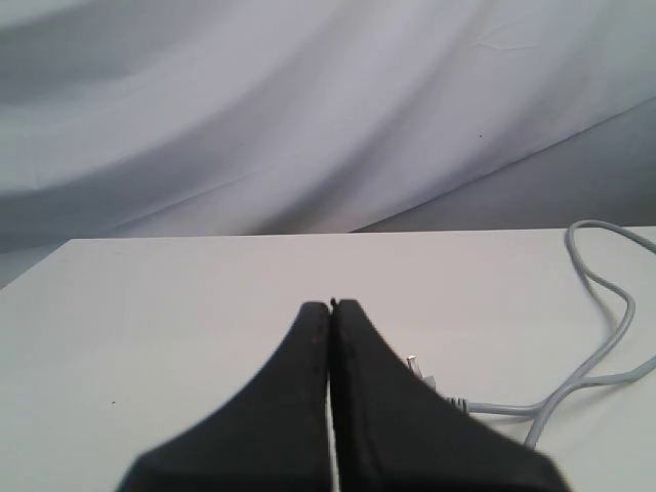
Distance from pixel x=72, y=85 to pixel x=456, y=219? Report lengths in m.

Estimated: 0.698 m.

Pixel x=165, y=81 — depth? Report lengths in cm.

About 82.3 cm from the camera.

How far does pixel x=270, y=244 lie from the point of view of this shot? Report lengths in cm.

Pixel x=270, y=244 sits about 68.9 cm away.

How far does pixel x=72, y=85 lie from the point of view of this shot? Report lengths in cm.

It's about 81.2 cm away.

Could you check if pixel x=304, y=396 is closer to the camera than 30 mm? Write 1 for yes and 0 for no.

0

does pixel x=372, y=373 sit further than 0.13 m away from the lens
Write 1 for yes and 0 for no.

0

